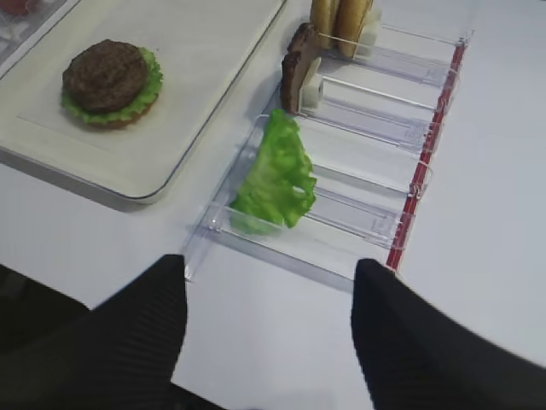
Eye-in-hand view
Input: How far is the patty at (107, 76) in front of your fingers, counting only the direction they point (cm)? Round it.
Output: ~36 centimetres
